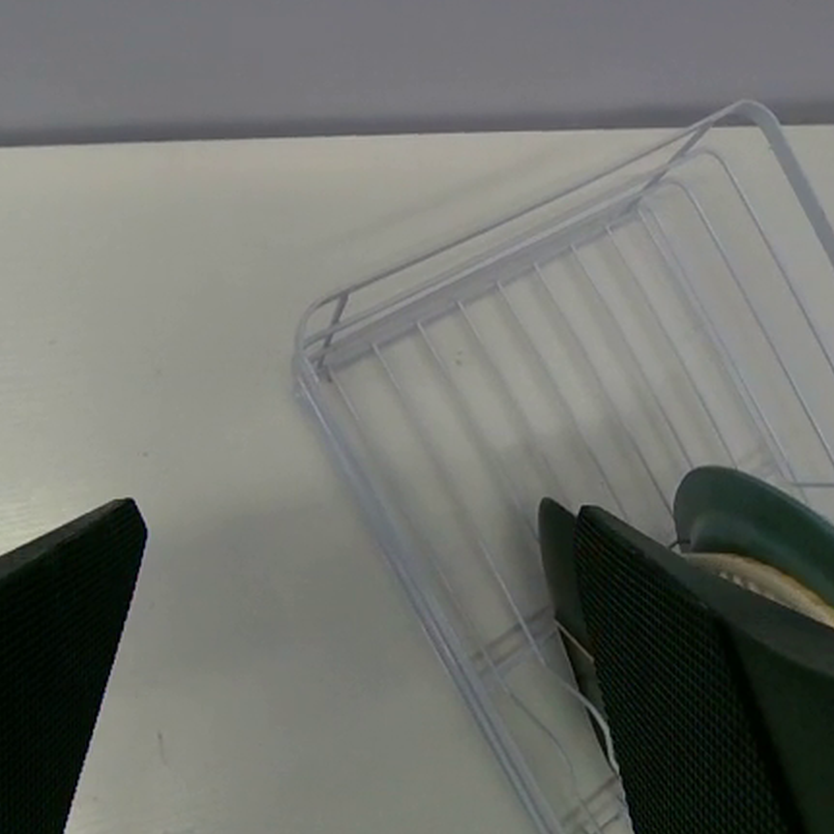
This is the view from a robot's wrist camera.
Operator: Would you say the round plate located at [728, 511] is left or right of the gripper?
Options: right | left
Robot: right
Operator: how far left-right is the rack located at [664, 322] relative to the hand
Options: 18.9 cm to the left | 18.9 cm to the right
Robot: 18.9 cm to the right
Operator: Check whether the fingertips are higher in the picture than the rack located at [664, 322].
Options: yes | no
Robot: no
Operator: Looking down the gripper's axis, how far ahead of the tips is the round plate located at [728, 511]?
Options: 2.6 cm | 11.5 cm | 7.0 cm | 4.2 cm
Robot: 11.5 cm
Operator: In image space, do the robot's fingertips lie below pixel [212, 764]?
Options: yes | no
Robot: no
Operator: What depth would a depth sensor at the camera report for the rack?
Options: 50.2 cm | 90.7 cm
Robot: 50.2 cm
